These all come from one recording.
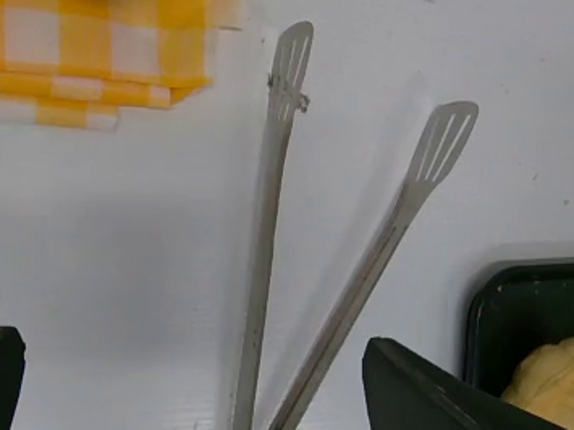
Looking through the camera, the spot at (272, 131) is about 377mm away.
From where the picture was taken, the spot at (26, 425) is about 318mm away.
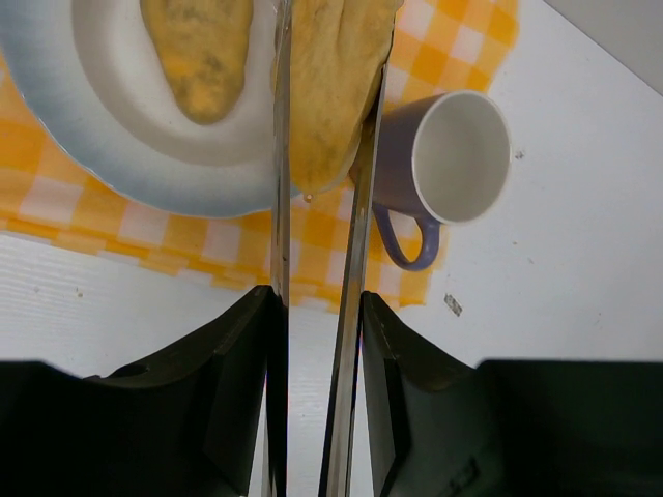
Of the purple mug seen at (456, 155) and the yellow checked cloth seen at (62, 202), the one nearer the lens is the yellow checked cloth.
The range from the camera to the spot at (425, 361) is 82mm.
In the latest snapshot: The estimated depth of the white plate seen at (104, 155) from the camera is 219mm.
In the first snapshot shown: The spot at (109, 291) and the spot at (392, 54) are 226mm apart.
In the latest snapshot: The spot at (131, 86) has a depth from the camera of 234mm.
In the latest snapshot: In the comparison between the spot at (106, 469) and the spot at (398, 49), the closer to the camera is the spot at (106, 469).
